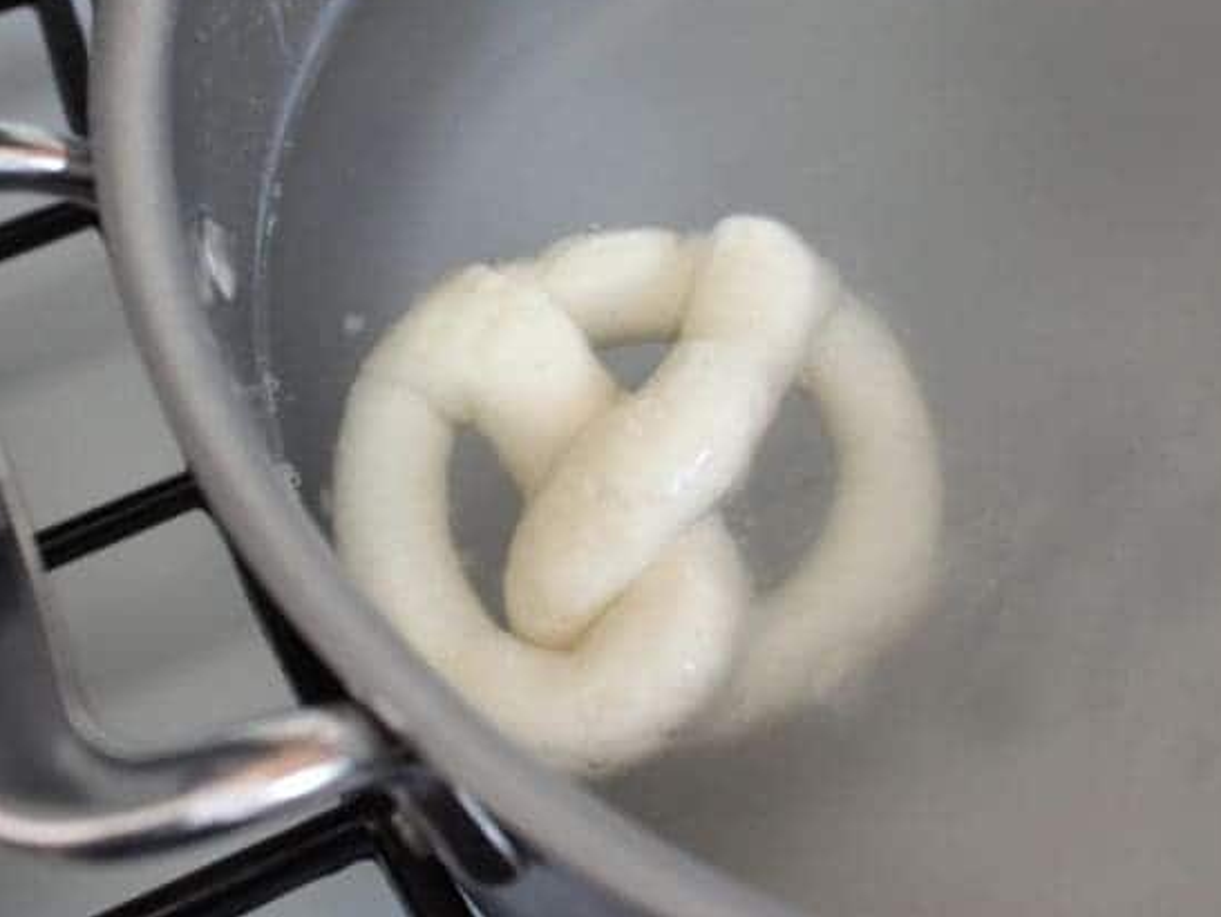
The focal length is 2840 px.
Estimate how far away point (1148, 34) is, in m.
0.600
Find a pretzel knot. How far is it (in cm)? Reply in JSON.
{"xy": [640, 486], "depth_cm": 48.2}
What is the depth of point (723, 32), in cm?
59.7
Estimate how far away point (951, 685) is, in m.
0.501
